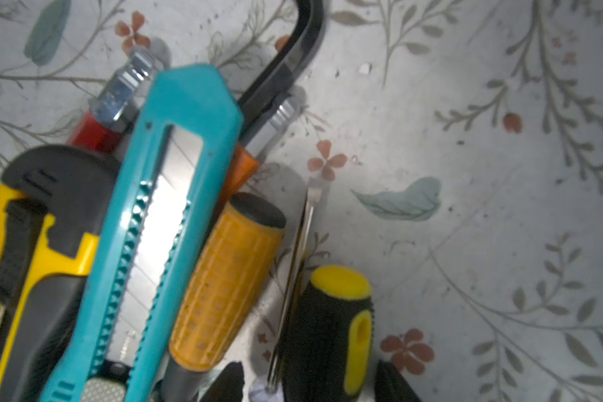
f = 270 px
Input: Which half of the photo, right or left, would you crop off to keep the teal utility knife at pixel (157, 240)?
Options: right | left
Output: right
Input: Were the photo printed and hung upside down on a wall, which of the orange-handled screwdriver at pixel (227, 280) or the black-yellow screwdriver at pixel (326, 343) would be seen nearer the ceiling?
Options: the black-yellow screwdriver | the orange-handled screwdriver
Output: the black-yellow screwdriver
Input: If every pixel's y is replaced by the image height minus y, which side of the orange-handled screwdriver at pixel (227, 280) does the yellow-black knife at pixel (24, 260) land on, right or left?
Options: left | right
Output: left
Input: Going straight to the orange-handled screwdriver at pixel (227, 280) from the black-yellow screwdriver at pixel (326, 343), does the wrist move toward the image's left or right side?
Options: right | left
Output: left
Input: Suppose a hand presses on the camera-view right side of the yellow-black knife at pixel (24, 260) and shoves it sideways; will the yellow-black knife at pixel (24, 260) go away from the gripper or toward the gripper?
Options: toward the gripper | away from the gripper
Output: away from the gripper
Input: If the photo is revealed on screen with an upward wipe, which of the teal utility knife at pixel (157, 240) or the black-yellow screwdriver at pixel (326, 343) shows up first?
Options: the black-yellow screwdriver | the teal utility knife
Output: the black-yellow screwdriver
